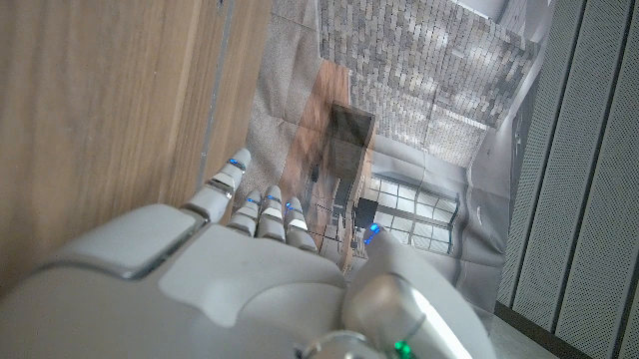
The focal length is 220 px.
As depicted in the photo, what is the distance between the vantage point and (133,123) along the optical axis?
0.440ft

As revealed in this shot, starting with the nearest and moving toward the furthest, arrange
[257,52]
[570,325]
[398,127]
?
[257,52] < [398,127] < [570,325]

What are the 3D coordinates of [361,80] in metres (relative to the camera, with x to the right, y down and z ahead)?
(0.123, -0.254, 0.580)

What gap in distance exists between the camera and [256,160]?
0.538 meters

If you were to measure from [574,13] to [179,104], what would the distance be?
1.993 meters

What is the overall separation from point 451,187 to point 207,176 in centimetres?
63.5

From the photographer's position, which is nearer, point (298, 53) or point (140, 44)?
point (140, 44)

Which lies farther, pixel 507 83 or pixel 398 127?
pixel 507 83

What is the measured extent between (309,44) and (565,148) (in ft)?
4.879

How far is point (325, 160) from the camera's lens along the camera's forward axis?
1.883 feet

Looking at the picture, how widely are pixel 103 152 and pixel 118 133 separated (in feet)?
0.043

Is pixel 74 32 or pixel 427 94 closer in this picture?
pixel 74 32

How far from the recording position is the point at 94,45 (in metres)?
0.099

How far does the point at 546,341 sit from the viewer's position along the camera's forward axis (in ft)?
3.623

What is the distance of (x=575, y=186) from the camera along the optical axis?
1.110 metres

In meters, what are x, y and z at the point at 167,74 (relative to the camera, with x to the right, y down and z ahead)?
(-0.106, -0.073, 0.158)

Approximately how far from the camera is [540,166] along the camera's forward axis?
1.262 meters

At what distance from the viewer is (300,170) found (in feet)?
1.842

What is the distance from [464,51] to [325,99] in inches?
17.26

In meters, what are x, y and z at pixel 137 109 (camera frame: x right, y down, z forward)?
(-0.109, -0.043, 0.136)

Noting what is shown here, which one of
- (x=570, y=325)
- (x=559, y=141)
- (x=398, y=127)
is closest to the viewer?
(x=398, y=127)

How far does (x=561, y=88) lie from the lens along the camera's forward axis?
1.215 m

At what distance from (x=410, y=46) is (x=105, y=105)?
69.2cm
